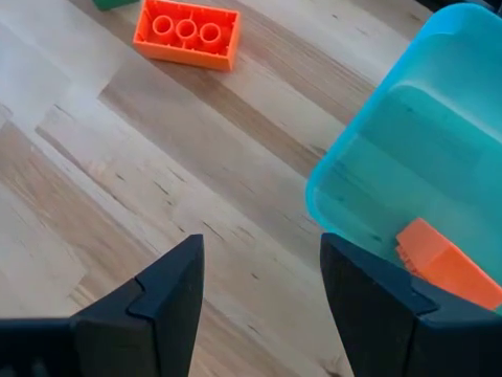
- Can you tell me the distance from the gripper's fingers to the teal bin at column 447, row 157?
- ~6.8 in
